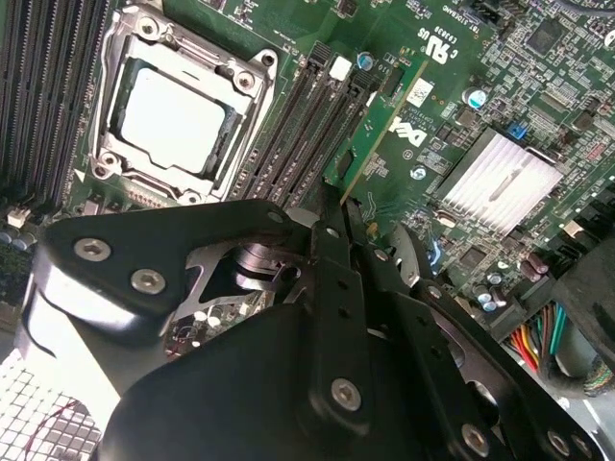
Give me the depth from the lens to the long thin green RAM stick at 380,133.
Around 0.159m.
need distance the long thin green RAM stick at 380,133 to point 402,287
Around 0.071m.
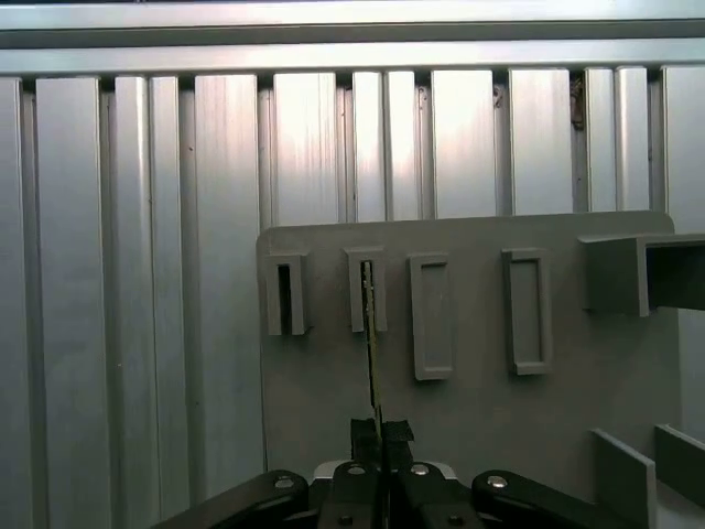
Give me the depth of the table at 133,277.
Around 0.218m.
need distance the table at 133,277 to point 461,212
Around 0.167m.
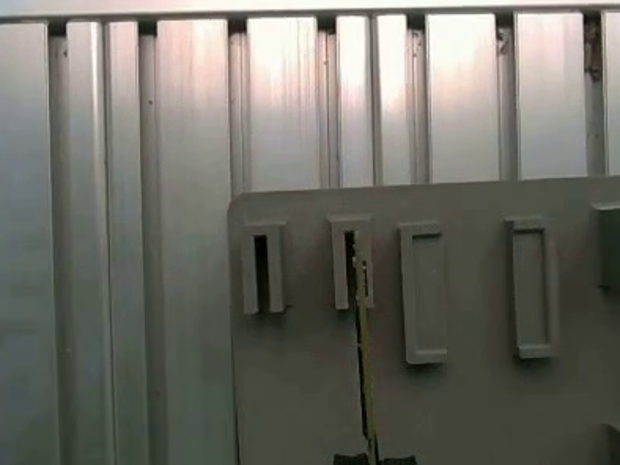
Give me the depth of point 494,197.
Around 0.267m.
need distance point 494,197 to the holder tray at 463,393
Around 0.085m.
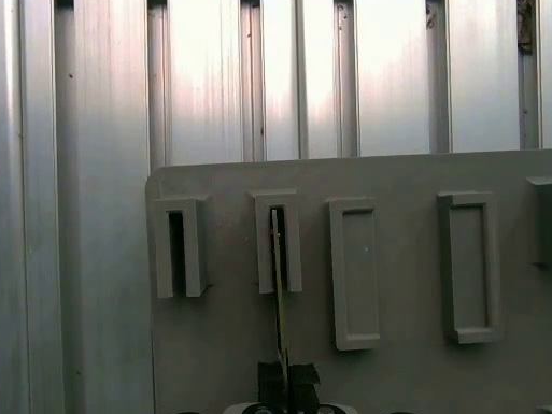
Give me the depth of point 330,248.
Around 0.167m.
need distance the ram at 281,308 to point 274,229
Around 0.029m.
